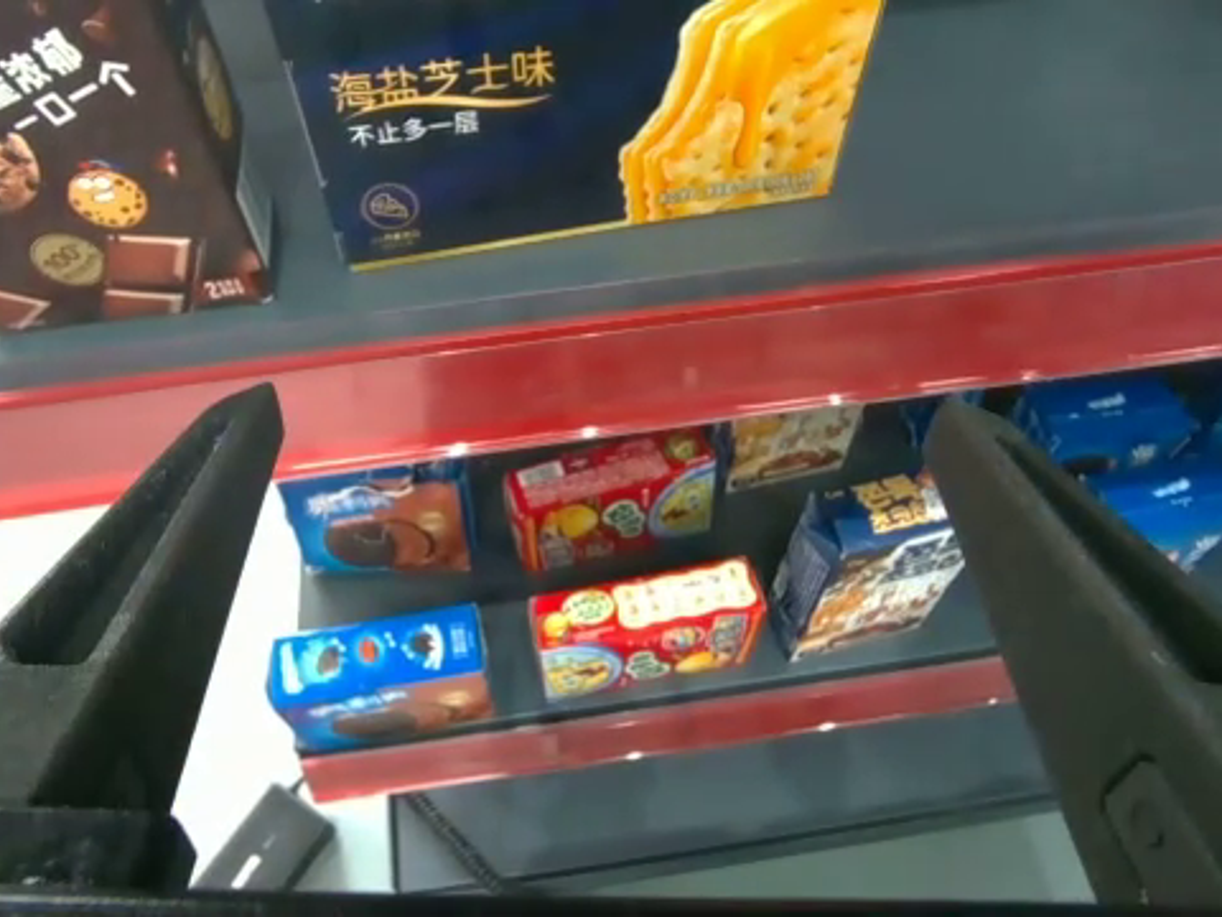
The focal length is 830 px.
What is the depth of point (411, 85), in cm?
20.6
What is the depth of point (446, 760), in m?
0.554
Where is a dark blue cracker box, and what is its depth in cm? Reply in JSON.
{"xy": [380, 678], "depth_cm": 48.7}
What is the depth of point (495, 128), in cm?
21.9
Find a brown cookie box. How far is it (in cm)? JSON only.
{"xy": [24, 118], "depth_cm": 18.7}
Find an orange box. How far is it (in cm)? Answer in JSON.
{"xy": [630, 632], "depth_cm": 50.3}
